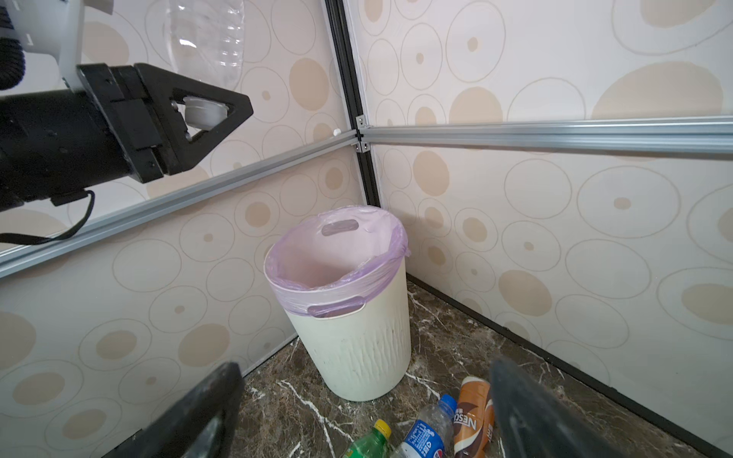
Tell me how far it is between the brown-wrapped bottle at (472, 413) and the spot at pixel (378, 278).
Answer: 0.260 metres
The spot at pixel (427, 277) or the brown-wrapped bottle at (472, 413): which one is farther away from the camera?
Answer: the spot at pixel (427, 277)
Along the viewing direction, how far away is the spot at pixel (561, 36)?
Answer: 0.332 metres
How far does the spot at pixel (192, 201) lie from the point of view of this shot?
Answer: 0.504 metres
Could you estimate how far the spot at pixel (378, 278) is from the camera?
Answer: 0.391 metres
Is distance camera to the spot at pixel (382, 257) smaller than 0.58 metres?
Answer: yes
